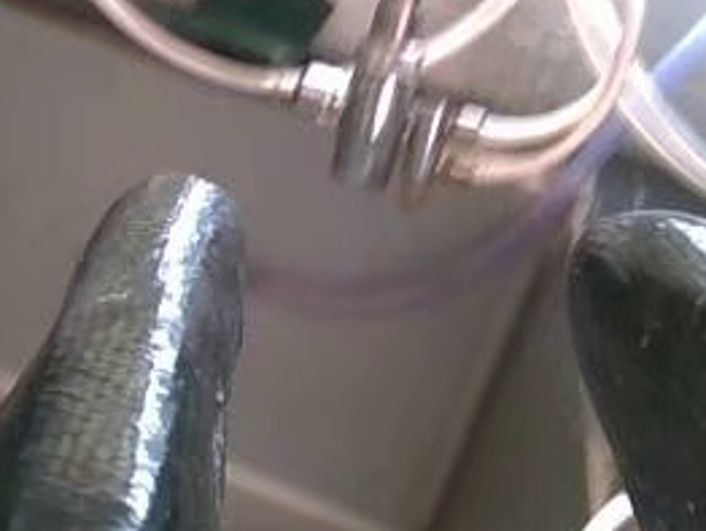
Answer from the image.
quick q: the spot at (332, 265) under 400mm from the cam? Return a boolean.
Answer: false
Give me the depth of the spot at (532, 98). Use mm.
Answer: Depth: 516mm.
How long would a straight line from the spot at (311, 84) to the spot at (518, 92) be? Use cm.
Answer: 16cm or so.
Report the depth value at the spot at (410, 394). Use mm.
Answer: Depth: 551mm.
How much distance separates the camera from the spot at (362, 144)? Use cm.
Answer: Its depth is about 38cm.
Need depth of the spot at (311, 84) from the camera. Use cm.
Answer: The depth is 39cm.
